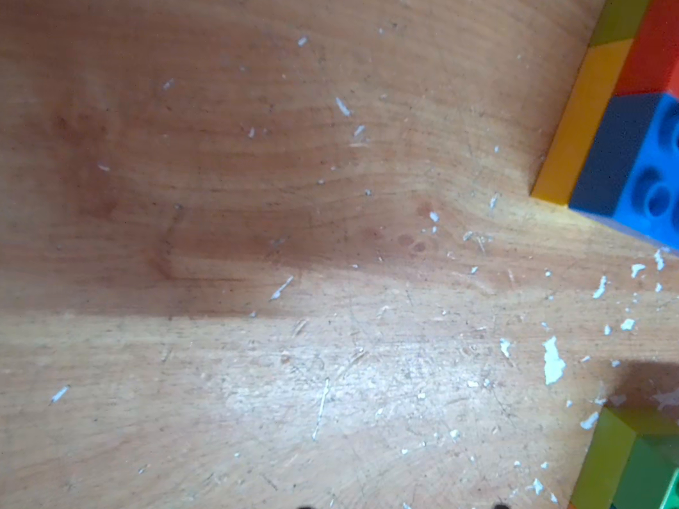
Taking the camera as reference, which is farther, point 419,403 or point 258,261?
point 419,403

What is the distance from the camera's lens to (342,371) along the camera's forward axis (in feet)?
0.48

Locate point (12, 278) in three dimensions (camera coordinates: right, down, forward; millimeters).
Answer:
(-82, 7, 123)

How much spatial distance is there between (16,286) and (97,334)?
21mm

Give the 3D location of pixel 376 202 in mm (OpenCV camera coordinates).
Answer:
(12, -15, 134)

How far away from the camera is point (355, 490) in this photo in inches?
6.24

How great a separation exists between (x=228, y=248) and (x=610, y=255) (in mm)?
138

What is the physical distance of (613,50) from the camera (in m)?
0.12

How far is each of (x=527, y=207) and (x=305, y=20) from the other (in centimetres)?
8.8

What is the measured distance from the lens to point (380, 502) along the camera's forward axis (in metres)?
0.16

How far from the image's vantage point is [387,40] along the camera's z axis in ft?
0.41

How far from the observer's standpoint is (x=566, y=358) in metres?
0.16

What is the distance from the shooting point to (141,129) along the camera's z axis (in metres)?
0.12

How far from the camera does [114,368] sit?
13.3cm

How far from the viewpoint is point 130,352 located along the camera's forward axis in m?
0.13

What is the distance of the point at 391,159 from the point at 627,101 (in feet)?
0.22

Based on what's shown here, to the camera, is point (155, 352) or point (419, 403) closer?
point (155, 352)

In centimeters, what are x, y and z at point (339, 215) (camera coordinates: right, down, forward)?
(0.1, -1.1, 13.3)

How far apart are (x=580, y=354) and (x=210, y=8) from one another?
0.550 ft

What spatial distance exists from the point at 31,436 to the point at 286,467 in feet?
0.24
